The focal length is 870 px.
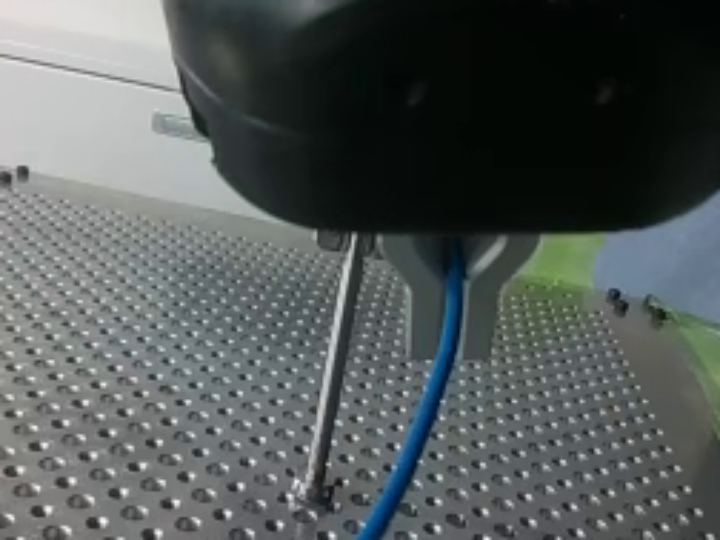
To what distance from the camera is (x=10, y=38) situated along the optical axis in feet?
4.036

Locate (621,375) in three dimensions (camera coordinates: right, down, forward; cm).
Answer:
(16.3, 6.6, 53.6)

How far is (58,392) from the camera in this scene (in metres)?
0.396

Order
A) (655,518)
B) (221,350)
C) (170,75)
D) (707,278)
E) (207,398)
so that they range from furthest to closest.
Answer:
(170,75) > (707,278) > (221,350) > (207,398) > (655,518)

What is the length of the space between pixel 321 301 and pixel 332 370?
23.8 cm

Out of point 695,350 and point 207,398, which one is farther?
point 695,350

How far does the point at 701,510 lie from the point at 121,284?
1.142 feet

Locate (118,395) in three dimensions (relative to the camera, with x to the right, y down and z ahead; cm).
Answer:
(-11.1, 5.8, 39.9)

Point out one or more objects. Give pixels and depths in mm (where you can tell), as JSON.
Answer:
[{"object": "blue cable", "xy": [404, 461]}, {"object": "thin post", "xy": [332, 370], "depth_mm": 331}]

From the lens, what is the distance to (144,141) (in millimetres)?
1193

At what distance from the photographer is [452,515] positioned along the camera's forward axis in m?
0.352

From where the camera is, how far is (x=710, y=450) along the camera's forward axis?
0.456 metres

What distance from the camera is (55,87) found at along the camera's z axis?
119.0 cm

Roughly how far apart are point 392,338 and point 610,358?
14.9 cm

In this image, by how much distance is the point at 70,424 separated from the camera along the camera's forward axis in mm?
367

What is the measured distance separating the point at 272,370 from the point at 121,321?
92 millimetres

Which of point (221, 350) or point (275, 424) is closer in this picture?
point (275, 424)

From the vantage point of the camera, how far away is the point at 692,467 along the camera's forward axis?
0.432 meters
